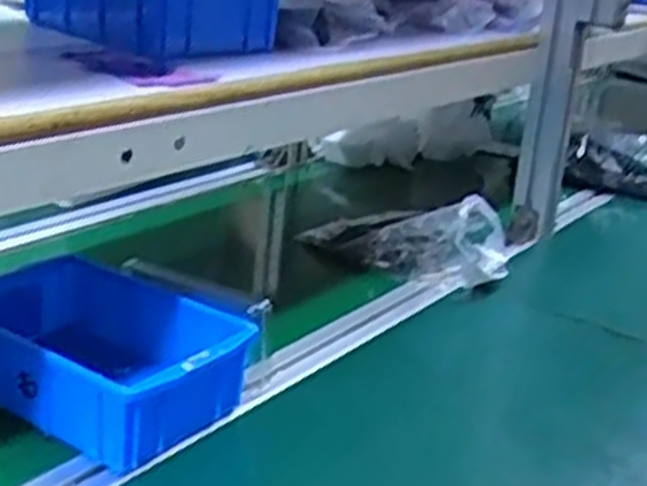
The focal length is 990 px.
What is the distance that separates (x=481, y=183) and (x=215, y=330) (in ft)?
2.186

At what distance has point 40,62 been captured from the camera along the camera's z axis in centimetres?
79.7

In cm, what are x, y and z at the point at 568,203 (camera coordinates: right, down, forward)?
(32.6, -5.3, 131.2)

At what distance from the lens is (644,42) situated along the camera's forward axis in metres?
1.562

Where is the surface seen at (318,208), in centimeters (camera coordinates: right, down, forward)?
(-0.6, -4.6, 133.1)

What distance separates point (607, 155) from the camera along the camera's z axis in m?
1.338

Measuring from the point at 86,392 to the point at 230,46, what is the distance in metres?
0.298

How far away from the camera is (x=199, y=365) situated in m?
0.640

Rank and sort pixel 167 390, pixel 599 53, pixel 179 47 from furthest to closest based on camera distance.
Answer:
pixel 599 53 > pixel 179 47 > pixel 167 390

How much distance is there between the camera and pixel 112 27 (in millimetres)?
752

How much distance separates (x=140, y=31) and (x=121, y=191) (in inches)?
16.44

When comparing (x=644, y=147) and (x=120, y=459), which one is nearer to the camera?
(x=120, y=459)

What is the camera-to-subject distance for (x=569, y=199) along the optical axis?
131.9 centimetres

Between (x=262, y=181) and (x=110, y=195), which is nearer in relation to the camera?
(x=110, y=195)

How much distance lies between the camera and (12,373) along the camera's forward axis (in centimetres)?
67.4

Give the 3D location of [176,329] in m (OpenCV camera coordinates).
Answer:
(-0.109, 0.064, 0.737)

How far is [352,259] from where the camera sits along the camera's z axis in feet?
3.440

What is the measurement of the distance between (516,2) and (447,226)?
399 millimetres

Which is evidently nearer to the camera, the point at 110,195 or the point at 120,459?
the point at 120,459

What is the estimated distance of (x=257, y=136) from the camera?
53.14 inches

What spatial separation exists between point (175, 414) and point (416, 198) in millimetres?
784

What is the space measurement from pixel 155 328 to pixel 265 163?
1.806 ft

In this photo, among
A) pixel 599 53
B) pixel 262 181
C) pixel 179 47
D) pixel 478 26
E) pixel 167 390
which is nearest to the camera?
pixel 167 390
